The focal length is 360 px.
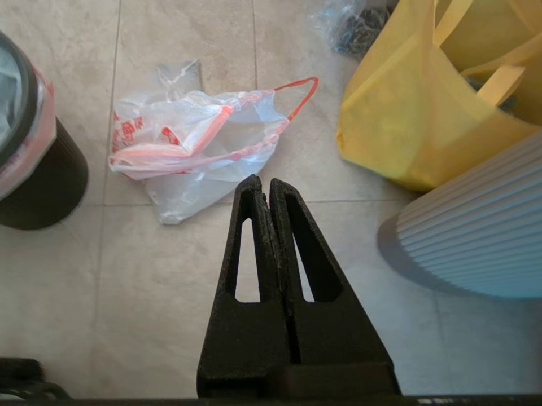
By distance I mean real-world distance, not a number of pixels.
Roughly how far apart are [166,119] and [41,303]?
39.0 centimetres

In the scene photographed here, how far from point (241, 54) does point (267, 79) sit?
8.0 cm

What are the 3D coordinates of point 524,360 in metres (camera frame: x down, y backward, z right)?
(0.278, -0.675, 0.447)

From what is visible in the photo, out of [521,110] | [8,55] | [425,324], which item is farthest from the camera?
[425,324]

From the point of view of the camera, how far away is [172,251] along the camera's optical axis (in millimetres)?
650

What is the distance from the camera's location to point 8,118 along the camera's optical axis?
47.8cm

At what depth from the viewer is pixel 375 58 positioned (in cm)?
60.6

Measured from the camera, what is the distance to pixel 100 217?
65.1 cm

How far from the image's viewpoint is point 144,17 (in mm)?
767

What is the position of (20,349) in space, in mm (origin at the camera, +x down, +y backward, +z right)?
(248, -571, -424)

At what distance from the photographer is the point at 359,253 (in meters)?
0.689

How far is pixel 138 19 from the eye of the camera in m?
0.764

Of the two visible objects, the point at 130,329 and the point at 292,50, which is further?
the point at 292,50

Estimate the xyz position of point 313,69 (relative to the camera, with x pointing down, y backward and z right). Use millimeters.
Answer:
(-284, -781, 88)

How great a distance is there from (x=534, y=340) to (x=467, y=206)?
1.380 feet

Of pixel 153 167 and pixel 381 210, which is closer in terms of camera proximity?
pixel 153 167

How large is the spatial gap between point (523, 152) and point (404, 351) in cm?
40.6

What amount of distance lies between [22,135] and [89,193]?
9.94 inches

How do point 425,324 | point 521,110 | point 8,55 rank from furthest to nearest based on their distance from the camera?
point 425,324 > point 521,110 > point 8,55

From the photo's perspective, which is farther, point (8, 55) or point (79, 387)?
point (79, 387)

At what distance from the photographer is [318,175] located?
2.371 feet

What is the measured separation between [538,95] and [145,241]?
2.111ft

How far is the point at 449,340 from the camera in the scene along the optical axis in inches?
26.14
